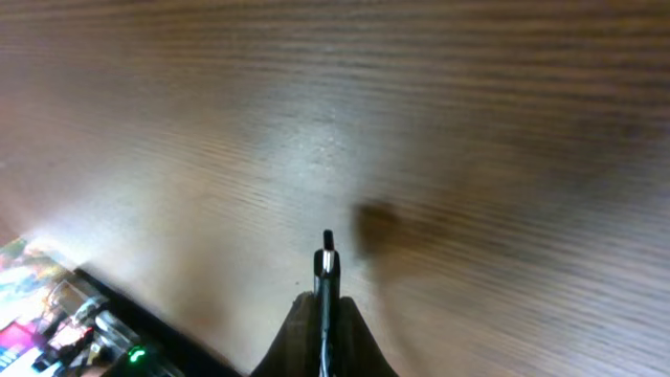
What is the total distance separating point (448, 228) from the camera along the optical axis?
0.227ft

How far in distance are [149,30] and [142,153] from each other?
5.7cm

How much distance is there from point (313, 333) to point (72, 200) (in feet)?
0.82

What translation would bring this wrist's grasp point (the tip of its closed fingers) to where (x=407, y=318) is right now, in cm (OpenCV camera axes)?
(2.2, 0.3, 0.2)

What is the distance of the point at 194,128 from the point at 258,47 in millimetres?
41

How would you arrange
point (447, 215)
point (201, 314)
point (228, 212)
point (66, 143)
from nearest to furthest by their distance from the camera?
point (447, 215) < point (228, 212) < point (66, 143) < point (201, 314)

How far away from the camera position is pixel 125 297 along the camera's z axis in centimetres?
39.3

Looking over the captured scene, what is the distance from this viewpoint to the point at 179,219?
0.481 feet

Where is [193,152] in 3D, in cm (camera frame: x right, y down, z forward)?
(-4.4, -1.1, 10.7)

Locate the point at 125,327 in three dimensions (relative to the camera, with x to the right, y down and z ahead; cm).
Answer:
(-22.8, 15.4, 37.1)

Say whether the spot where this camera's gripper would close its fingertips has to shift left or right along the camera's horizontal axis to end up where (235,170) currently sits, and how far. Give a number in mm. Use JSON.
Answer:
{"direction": "left", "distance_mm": 28}

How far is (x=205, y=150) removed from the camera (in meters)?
0.10

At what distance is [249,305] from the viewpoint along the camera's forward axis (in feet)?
0.54

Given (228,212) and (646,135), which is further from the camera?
(228,212)

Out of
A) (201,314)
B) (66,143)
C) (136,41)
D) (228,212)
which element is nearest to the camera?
(136,41)

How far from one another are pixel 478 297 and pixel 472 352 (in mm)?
24

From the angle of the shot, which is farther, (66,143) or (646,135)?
(66,143)

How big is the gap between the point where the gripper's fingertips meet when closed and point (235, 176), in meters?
0.05

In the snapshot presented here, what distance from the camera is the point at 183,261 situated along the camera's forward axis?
181 mm

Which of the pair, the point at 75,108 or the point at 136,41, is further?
the point at 75,108

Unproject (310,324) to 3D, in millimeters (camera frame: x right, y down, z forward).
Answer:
(-5, 30, 73)

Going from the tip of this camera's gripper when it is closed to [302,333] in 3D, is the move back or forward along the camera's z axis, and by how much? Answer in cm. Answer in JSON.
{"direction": "back", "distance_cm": 2.6}

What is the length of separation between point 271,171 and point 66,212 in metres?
0.27

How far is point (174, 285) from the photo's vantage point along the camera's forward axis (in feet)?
0.74

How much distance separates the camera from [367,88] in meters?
0.06

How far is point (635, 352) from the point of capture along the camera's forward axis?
62 millimetres
